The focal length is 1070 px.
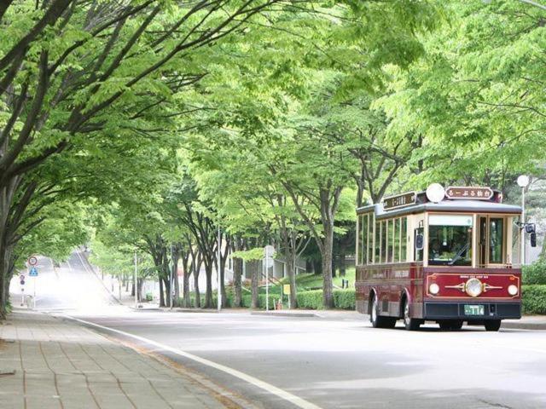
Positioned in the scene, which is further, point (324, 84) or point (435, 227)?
point (324, 84)

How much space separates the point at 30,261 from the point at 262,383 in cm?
4961

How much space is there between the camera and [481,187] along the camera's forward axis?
24.7 meters

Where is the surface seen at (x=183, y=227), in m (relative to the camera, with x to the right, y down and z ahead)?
(-5.25, 1.38, 63.09)

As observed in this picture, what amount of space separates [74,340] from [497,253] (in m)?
9.82

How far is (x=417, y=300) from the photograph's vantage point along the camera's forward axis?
24281 millimetres

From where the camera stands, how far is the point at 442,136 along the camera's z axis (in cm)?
2683

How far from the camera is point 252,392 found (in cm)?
1159

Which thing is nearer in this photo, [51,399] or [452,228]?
[51,399]

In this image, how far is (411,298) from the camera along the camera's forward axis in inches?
970

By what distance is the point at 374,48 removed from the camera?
1201cm

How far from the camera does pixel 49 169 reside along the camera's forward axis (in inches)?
1001

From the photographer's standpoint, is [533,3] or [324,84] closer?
[533,3]

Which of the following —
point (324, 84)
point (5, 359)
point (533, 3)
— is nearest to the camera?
point (5, 359)

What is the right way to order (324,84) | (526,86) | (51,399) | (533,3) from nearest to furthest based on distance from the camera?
(51,399), (533,3), (526,86), (324,84)

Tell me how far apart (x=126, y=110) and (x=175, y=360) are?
6393 mm

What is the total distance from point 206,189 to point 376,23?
34.9 m

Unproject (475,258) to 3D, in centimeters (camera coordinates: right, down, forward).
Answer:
(460, 123, 2434)

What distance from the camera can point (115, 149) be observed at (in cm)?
2578

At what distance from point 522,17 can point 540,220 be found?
35.5m

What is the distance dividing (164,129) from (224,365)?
27.1ft

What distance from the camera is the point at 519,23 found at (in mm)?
23359

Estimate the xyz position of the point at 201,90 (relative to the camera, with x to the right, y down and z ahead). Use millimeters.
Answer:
(-1324, -2116, 19922)
